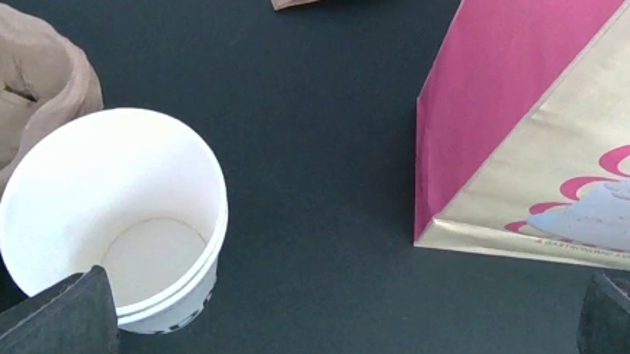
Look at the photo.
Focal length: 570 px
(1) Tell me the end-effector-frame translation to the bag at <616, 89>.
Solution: Right: 8.2 centimetres; up: 0.1 centimetres; forward: 9.2 centimetres.
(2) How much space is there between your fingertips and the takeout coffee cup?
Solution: About 23.0 centimetres.
